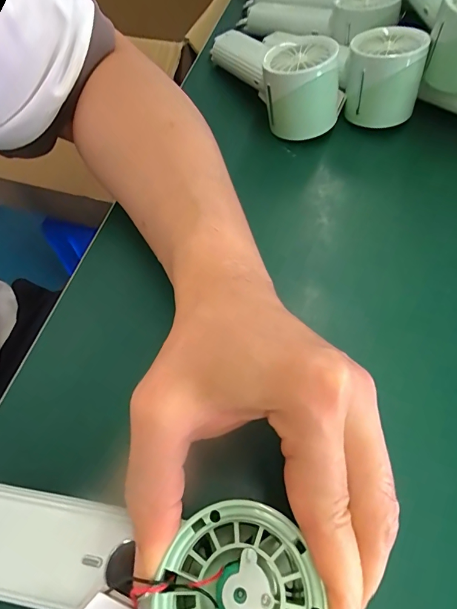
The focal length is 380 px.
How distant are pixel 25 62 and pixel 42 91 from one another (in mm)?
18

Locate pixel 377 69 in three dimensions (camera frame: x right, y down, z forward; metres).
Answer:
(0.121, -0.190, 0.308)

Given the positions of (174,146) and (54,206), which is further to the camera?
(54,206)

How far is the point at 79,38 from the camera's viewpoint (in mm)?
269

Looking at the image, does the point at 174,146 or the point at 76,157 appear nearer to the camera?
the point at 174,146

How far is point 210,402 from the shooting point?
5.69 inches

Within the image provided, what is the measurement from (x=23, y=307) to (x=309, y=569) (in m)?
0.404

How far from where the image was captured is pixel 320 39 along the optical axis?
1.077 feet

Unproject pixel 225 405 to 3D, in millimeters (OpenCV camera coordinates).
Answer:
(-1, 38, 144)

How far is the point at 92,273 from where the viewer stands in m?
0.301

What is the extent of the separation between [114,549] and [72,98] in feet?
0.969

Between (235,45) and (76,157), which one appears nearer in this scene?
(235,45)

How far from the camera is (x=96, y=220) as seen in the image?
35.17 inches

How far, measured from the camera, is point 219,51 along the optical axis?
40.7cm

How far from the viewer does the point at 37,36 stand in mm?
246

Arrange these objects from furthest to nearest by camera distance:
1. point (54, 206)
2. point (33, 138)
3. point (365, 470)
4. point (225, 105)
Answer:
point (54, 206) → point (225, 105) → point (33, 138) → point (365, 470)

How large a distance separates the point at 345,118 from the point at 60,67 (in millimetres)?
250

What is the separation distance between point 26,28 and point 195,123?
11.9 centimetres

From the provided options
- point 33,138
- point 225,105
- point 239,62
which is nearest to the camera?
point 33,138

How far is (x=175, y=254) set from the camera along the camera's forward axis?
0.679 ft

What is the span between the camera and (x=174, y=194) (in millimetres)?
220

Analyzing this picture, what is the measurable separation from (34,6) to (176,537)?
12.34 inches

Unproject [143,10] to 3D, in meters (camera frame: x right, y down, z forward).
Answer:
(-0.117, -0.405, 0.523)
